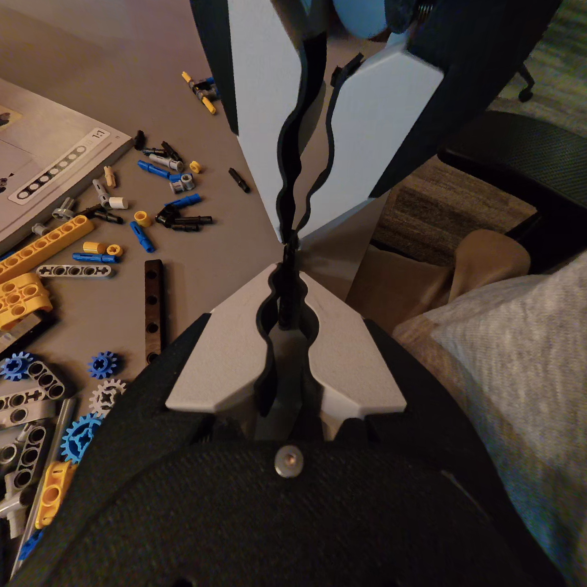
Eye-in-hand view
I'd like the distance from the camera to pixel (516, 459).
0.070 m.

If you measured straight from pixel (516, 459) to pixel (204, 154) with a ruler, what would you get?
0.238 m.

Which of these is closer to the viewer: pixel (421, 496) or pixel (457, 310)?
Pixel (421, 496).

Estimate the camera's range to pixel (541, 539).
0.064 m.

